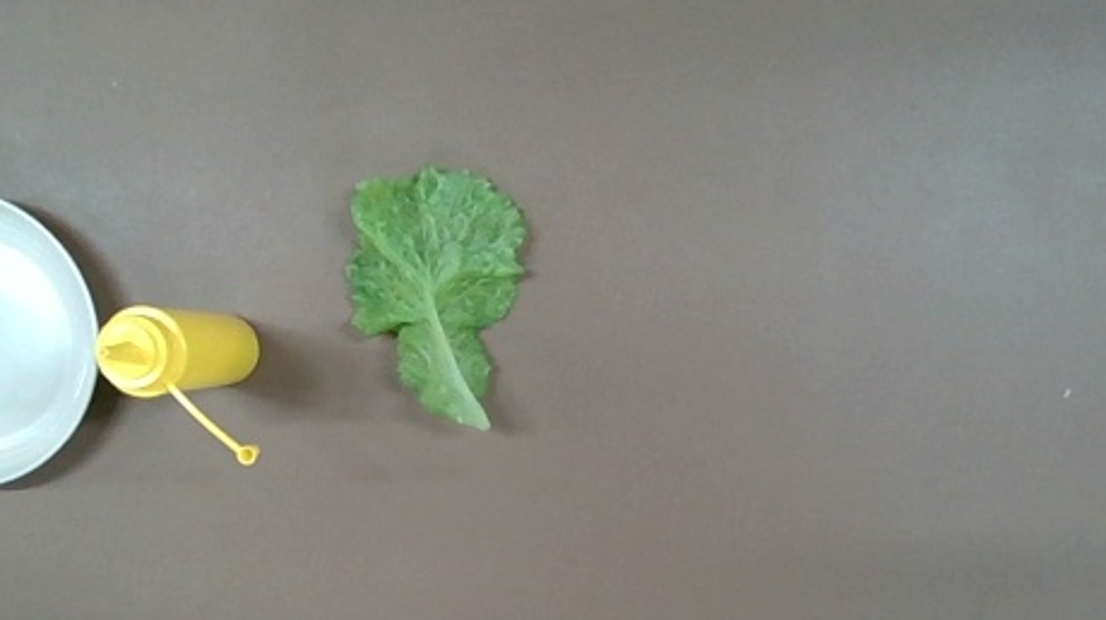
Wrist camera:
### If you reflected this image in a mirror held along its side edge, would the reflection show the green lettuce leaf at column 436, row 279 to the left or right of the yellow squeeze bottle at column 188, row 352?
left

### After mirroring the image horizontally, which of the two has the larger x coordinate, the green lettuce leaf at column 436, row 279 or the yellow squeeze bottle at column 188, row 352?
the yellow squeeze bottle

